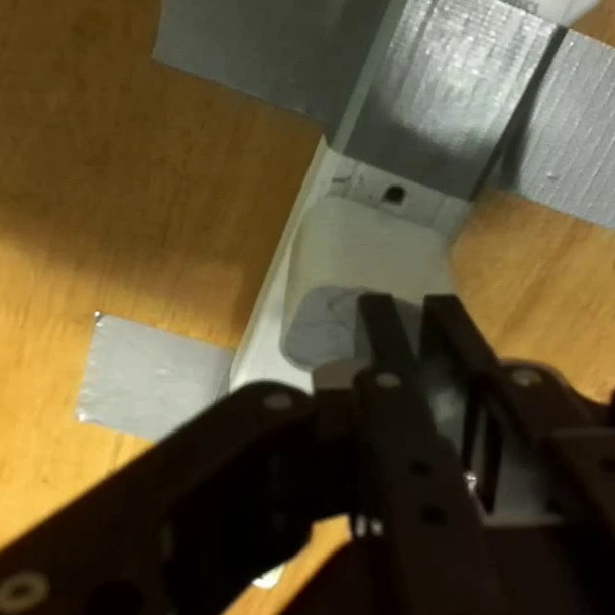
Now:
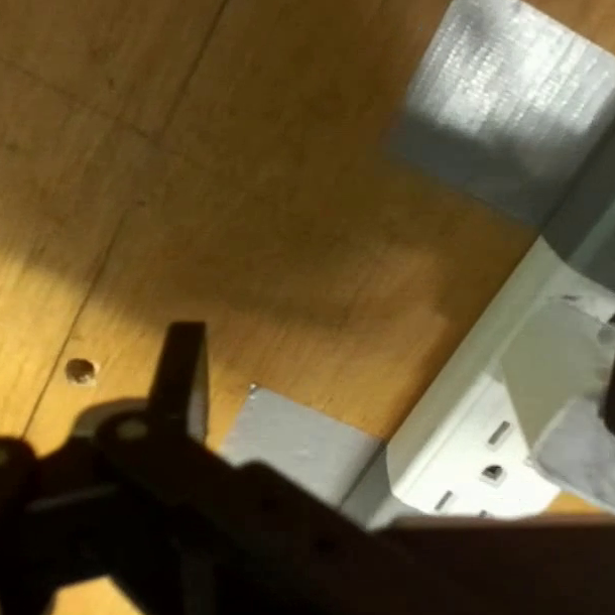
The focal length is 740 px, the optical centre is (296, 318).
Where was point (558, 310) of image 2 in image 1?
[329, 195]
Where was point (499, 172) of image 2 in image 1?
[272, 70]
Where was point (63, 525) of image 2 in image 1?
on the gripper
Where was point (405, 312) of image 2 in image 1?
[220, 221]
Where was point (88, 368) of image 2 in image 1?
out of view
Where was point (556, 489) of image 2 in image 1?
hidden
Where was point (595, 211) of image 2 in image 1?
[349, 92]
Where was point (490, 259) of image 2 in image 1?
[286, 158]
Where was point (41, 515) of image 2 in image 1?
on the gripper
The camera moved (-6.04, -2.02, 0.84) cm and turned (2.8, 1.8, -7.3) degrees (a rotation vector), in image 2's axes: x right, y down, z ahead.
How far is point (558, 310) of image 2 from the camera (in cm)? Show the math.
In image 1: (329, 195)
Lens distortion: small
Without the rotation = (329, 195) rotated by (-2.8, -1.8, 7.3) degrees = (319, 236)
Disparity in x = 319 - 558 = -239 px
Pixels from centre = 319 - 296 = 23 px
Depth = (focal length * move right - pixels from centre * move ahead) / disparity = (740 * (-6.04) - 23 * 0.84) / (-239) = (-4469.6 - 19.32) / (-239) = -4488.92 / (-239) = 18.8 cm
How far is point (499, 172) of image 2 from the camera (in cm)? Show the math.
In image 1: (272, 70)
Lens distortion: small
Without the rotation = (272, 70) rotated by (-2.8, -1.8, 7.3) degrees = (278, 107)
Disparity in x = 278 - 499 = -221 px
Pixels from centre = 278 - 296 = -18 px
Depth = (focal length * move right - pixels from centre * move ahead) / disparity = (740 * (-6.04) - (-18) * 0.84) / (-221) = (-4469.6 - (-15.12)) / (-221) = -4454.48 / (-221) = 20.2 cm
